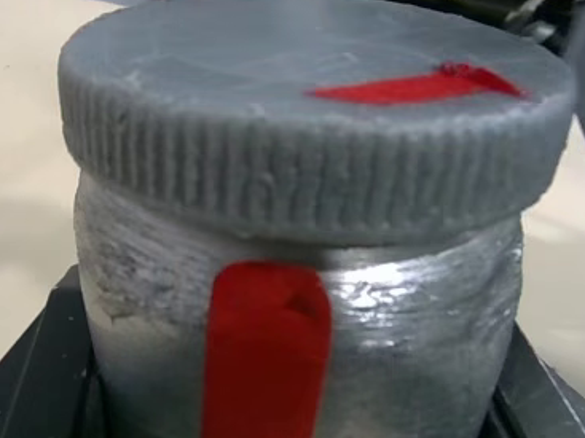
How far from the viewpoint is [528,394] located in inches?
2.66

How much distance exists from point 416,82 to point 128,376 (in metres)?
0.04

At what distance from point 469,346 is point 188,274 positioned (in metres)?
0.03

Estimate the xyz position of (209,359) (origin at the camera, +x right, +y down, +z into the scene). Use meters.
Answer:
(-0.007, 0.012, 0.055)

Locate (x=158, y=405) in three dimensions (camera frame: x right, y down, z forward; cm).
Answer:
(-1.3, 1.8, 5.9)

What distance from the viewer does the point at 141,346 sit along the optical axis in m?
0.06

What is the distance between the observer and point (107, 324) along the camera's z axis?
6.0 centimetres

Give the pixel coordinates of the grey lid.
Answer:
(316,113)

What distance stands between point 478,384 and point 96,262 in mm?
39

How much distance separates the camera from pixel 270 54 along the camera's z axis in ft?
0.21

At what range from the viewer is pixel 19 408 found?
0.06 m

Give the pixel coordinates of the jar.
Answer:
(300,373)

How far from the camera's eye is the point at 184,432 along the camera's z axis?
0.06 meters

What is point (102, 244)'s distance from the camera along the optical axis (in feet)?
0.19

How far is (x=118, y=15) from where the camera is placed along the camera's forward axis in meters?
0.07
